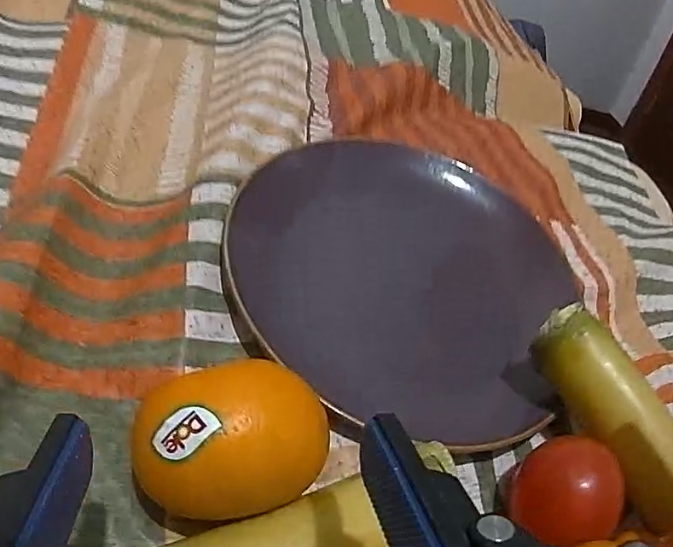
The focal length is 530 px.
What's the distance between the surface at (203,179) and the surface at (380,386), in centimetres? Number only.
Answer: 13.5
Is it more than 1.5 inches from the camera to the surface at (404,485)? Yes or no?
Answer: Yes
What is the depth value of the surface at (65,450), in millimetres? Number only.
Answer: 86
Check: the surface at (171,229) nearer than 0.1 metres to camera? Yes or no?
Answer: No
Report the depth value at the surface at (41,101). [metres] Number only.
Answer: 0.285
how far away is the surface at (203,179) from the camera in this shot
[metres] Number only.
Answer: 0.258
